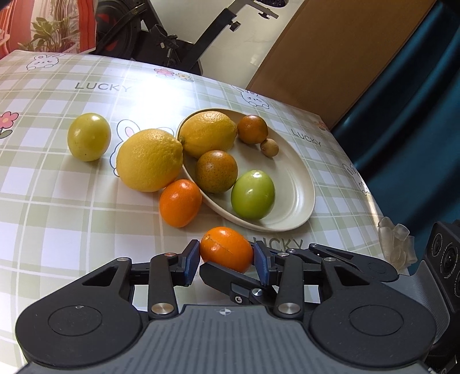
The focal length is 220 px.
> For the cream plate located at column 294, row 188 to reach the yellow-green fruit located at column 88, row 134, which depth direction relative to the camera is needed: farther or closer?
Closer.
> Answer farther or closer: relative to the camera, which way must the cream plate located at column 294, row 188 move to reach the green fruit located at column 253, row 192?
Closer.
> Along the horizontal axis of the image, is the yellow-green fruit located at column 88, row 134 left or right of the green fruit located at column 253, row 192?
Left.
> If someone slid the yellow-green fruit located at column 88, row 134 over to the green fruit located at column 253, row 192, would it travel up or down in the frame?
Down.
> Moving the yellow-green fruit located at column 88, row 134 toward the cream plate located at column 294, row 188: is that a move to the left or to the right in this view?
Right.
